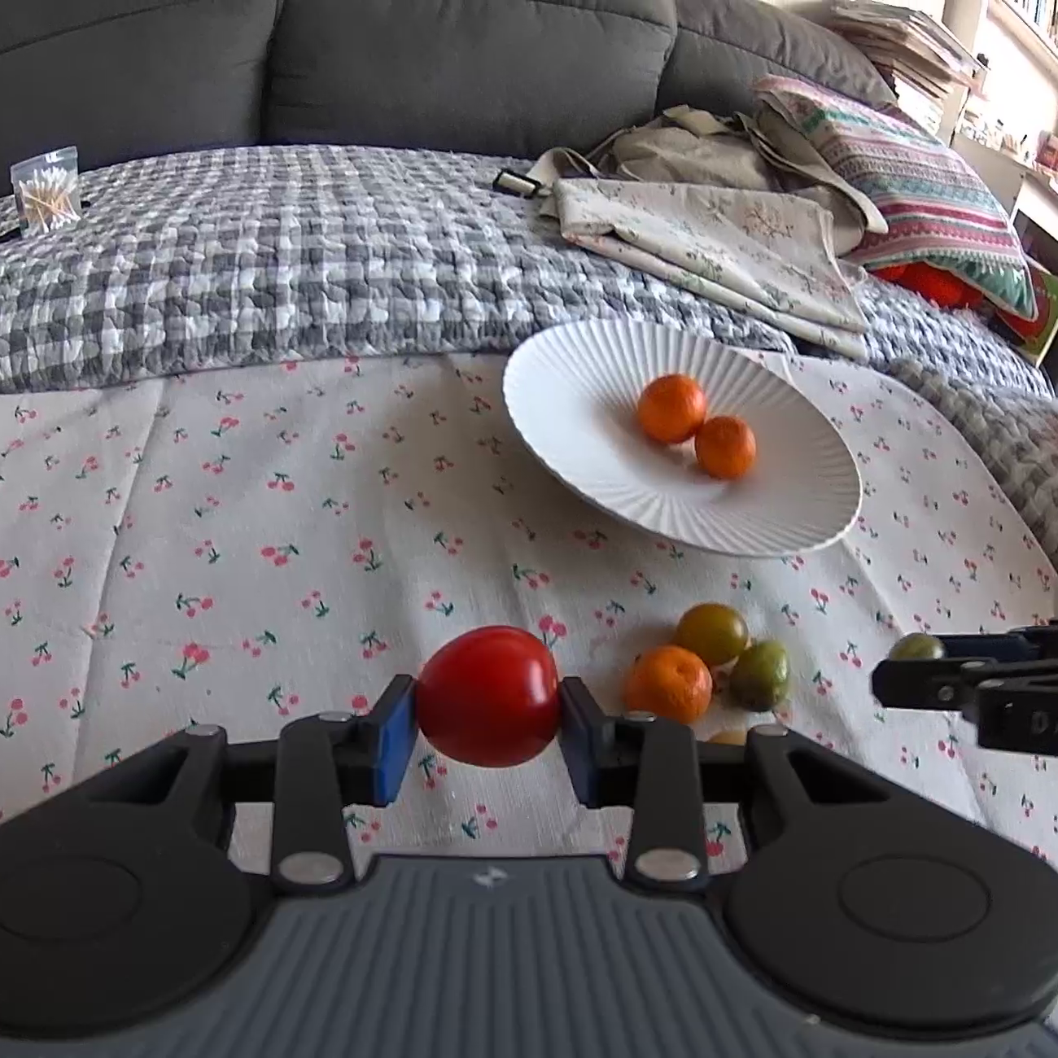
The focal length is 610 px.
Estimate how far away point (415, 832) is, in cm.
19.4
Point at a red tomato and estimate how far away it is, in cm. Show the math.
Location: (485, 696)
Endpoints: (487, 627), (487, 767)
Size in pixels = 767 − 627 = 140 px
Real size ≈ 3.3 cm
Depth = focal length × real size ÷ size in pixels = 610 × 3.3 ÷ 140 = 14.4 cm
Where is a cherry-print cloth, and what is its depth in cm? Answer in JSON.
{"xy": [91, 574], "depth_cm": 24.7}
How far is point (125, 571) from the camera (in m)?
0.25
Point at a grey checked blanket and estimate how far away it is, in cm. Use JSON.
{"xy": [250, 255], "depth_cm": 36.6}
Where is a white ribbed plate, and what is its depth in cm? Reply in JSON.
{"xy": [575, 380], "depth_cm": 35.7}
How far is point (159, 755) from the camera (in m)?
0.08
